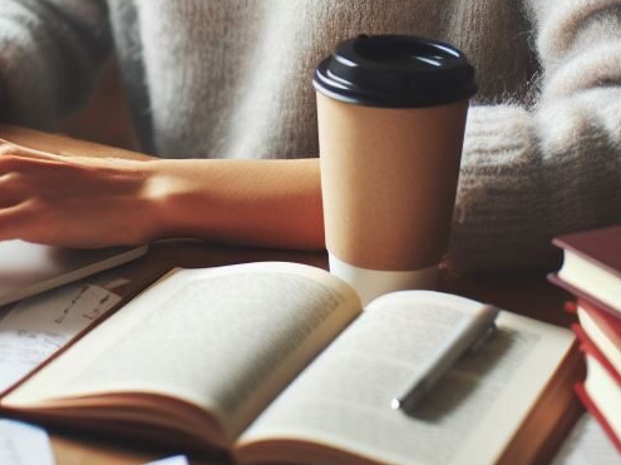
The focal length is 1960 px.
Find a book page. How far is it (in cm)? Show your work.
Pixel: (206, 340)
Opposite edges: (3, 401), (356, 301)
Size in pixels = sqrt((356 - 3)^2 + (401 - 301)^2) = 367 px
Real size: about 18.6 cm
Depth = focal length * real size / size in pixels = 1960 * 18.6 / 367 = 99.3 cm
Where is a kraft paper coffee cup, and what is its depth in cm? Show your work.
Pixel: (390, 156)
Opposite edges: (383, 292), (398, 35)
Size in pixels = sqrt((398 - 383)^2 + (292 - 35)^2) = 257 px
Real size: about 13.6 cm
Depth = focal length * real size / size in pixels = 1960 * 13.6 / 257 = 103.7 cm
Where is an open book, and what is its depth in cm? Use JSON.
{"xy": [316, 381], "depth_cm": 94.9}
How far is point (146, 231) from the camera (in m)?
1.148
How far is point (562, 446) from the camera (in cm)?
94.0
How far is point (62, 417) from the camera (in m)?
0.948
